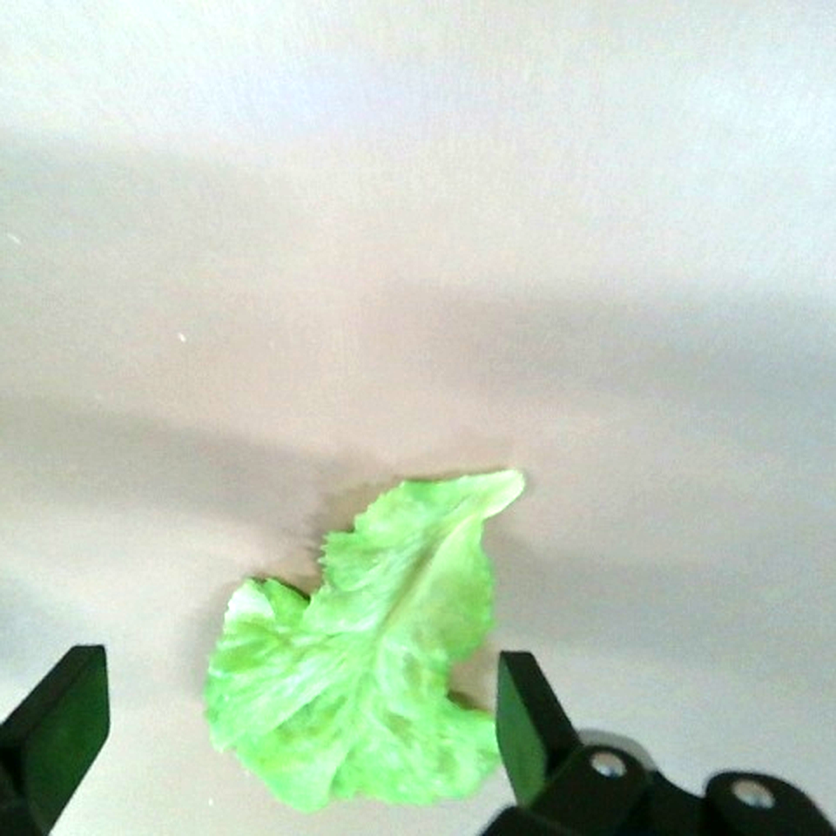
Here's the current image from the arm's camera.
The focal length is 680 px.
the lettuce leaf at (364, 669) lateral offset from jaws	1.6 cm right.
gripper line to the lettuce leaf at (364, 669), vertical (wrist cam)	4.2 cm down.
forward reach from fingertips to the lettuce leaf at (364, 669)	8.0 cm.
